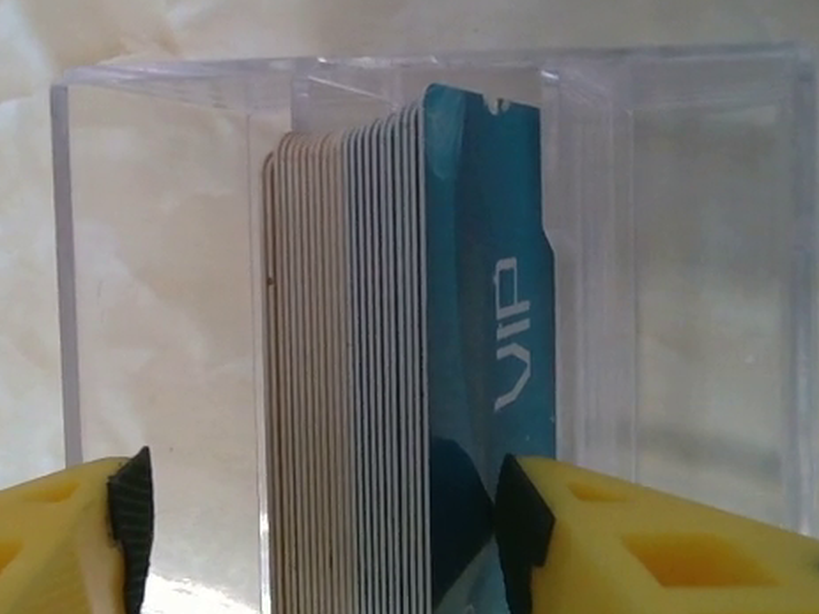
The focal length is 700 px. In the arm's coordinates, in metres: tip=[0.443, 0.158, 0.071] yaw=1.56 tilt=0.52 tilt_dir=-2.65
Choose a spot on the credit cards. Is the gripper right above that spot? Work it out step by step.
Credit cards: at (354, 381)
Spot straight below the gripper: (323, 491)
Error right in the picture ≈ 0.006 m
Error up in the picture ≈ 0.017 m
Picture right, in the arm's axes = (cos(yaw), sin(yaw)) = (cos(1.56), sin(1.56)) = (0.011, 1.000)
Picture up, in the arm's axes = (-sin(yaw), cos(yaw)) = (-1.000, 0.011)
Move = error right · picture right + error up · picture up = 0.006 · (0.011, 1.000) + 0.017 · (-1.000, 0.011) = (-0.017, 0.006) m
Goal = tip + move = (0.443, 0.158) + (-0.017, 0.006) = (0.426, 0.164) m
Length of the move = √((-0.017)² + 0.006²) = 0.018 m
Lined up (within 0.02 m)? 0.018 < 0.02, so yes
